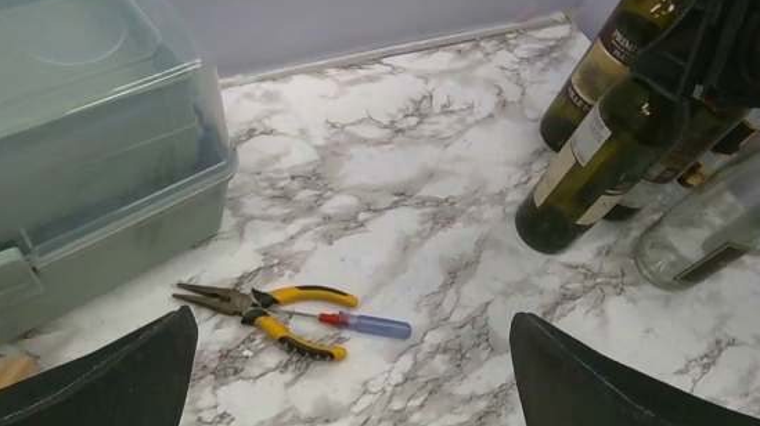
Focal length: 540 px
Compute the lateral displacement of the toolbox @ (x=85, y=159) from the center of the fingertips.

Left by 0.181 m

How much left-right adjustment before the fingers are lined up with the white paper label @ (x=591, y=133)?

Right by 0.196 m

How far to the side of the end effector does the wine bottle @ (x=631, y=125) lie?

Right by 0.218 m

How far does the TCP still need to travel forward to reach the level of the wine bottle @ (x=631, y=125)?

0.288 m

